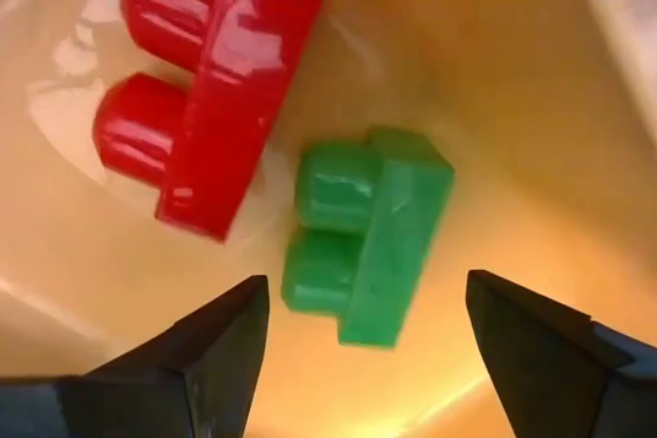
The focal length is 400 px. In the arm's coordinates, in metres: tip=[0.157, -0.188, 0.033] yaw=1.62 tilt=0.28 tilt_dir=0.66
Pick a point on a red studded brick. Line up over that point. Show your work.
Red studded brick: pixel (204, 104)
Where the gripper would land: (354, 275)
Offset right in the image: about -0.035 m
Offset up in the image: about 0.051 m
Image right, in the arm's axes = (cos(yaw), sin(yaw)) = (cos(1.62), sin(1.62)) = (-0.049, 0.999)
Image up, in the arm's axes = (-sin(yaw), cos(yaw)) = (-0.999, -0.049)
Move = offset right * image right + offset up * image up = -0.035 * (-0.049, 0.999) + 0.051 * (-0.999, -0.049) = (-0.049, -0.037) m
Target = tip + move = (0.157, -0.188) + (-0.049, -0.037) = (0.108, -0.225) m
Length of the move = sqrt((-0.049)^2 + (-0.037)^2) = 0.061 m
Already lined up (within 0.02 m)? 0.061 >= 0.02, so no
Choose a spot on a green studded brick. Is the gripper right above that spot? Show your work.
Green studded brick: pixel (368, 233)
Where the gripper would land: (354, 275)
Offset right in the image: about 0.005 m
Offset up in the image: about 0.013 m
Image right, in the arm's axes = (cos(yaw), sin(yaw)) = (cos(1.62), sin(1.62)) = (-0.049, 0.999)
Image up, in the arm's axes = (-sin(yaw), cos(yaw)) = (-0.999, -0.049)
Move = offset right * image right + offset up * image up = 0.005 * (-0.049, 0.999) + 0.013 * (-0.999, -0.049) = (-0.013, 0.004) m
Target = tip + move = (0.157, -0.188) + (-0.013, 0.004) = (0.144, -0.184) m
Length of the move = sqrt((-0.013)^2 + 0.004^2) = 0.014 m
Lined up (within 0.02 m)? 0.014 < 0.02, so yes
